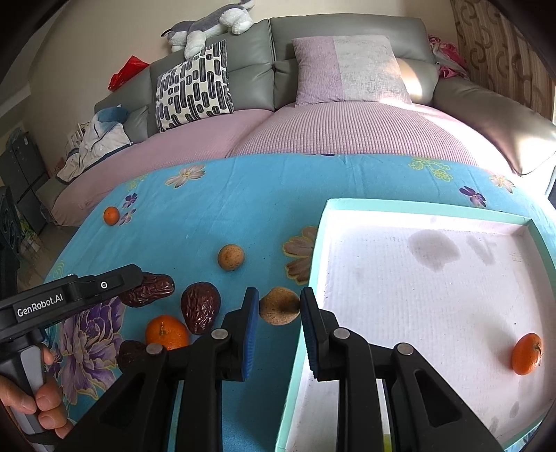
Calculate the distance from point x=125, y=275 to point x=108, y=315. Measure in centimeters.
11.2 centimeters.
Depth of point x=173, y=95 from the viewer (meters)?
0.687 meters.
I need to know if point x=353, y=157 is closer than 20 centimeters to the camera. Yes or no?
No.
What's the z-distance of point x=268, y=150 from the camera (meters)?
0.424 meters.
